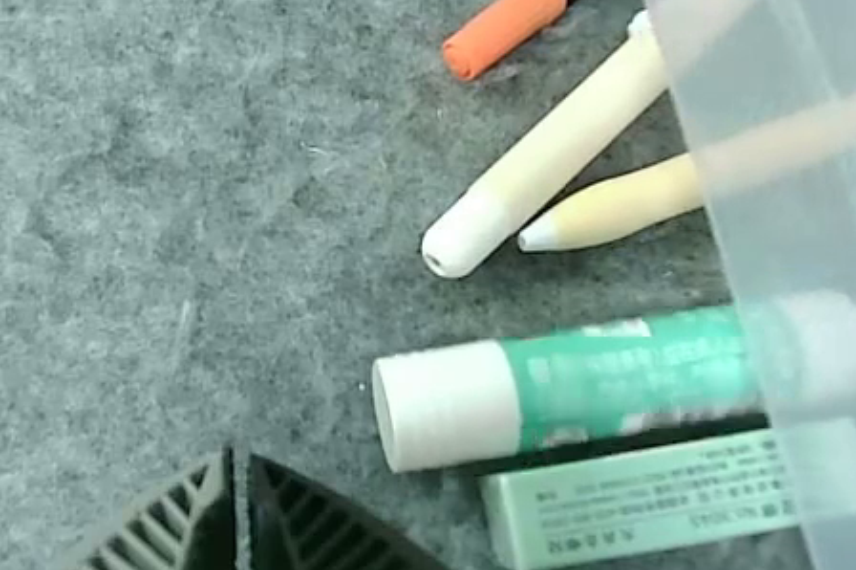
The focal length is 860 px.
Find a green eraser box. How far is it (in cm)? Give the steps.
Location: (639, 502)
Opposite edges: (487, 528), (788, 476)
Size in the image = √((788 - 487)² + (528 - 476)²) = 305 px
Physical size ≈ 4.7 cm
Distance = focal length × physical size / size in the image = 860 × 4.7 / 305 = 13.3 cm
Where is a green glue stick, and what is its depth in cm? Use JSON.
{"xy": [555, 394], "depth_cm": 13.8}
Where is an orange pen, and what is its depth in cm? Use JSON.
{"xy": [520, 18], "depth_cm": 16.8}
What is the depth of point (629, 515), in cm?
13.5
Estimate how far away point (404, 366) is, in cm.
14.1
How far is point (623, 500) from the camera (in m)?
0.135
